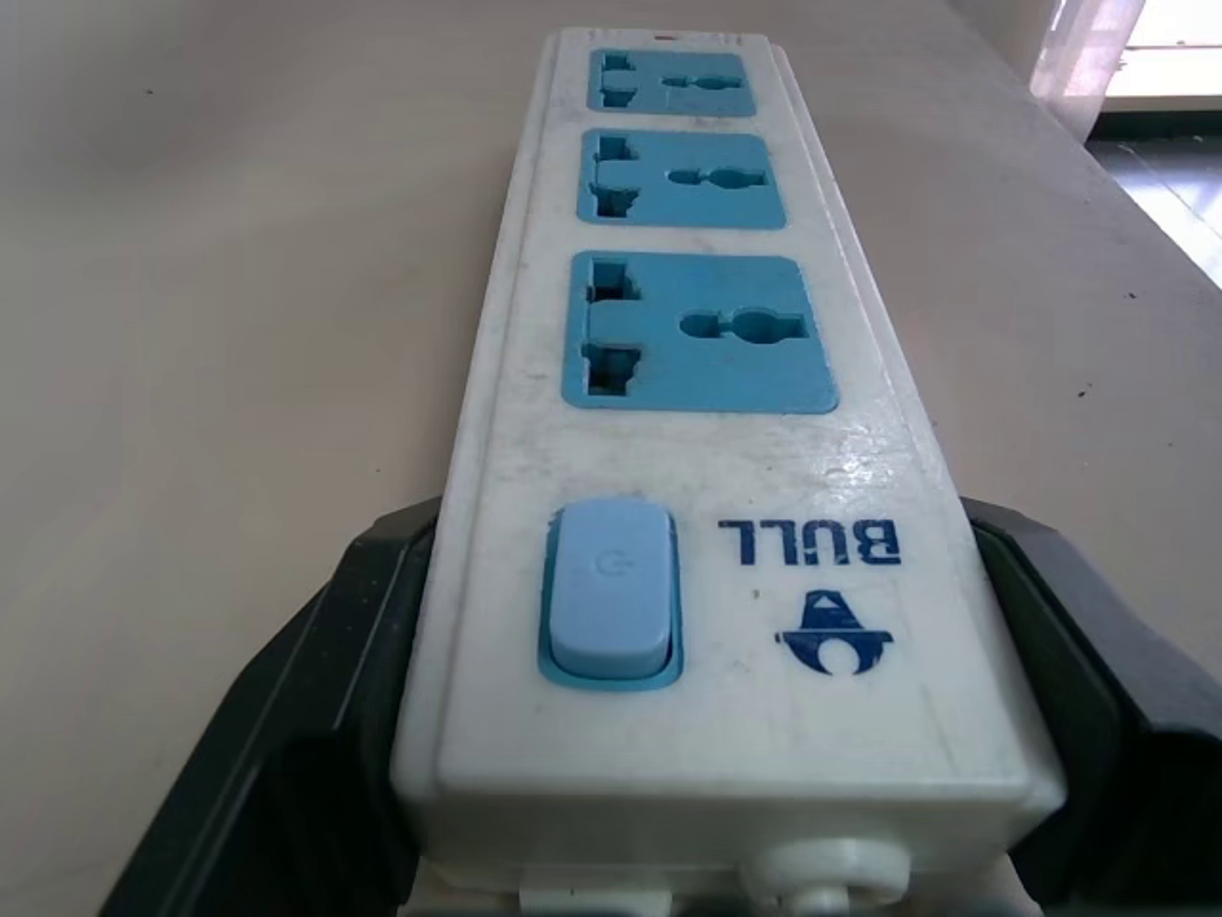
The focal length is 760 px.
- measured depth of the pale blue rocker button near 611,595: 6.8 centimetres
- gripper opening for the pale blue rocker button near 611,595: 1.1 centimetres
